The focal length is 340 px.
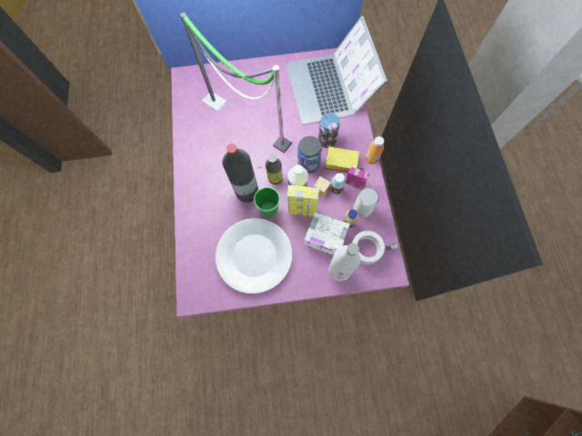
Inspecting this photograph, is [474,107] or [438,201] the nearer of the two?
[474,107]

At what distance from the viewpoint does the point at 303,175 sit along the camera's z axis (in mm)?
1143

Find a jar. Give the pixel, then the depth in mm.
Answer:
[309, 153], 1163 mm

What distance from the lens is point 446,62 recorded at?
1.343 m

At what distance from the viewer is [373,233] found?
115.7 cm

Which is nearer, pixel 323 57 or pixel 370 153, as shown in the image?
pixel 370 153

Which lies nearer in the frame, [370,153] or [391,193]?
[370,153]

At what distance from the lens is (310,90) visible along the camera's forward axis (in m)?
1.395

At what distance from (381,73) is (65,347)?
2186mm

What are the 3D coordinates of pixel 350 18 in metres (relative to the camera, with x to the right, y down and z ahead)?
(0.233, -0.781, 1.346)

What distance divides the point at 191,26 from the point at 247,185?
0.504 meters

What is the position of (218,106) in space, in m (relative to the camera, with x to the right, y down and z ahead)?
(-0.289, -0.445, 1.374)

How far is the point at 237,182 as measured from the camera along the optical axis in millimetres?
1088

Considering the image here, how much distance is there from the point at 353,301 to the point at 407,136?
977mm

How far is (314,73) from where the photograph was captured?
1422 mm

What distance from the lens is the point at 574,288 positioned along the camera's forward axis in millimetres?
2025

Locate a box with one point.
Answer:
(356, 178)

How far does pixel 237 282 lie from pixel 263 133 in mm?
586

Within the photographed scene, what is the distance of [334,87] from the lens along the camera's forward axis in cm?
139.5
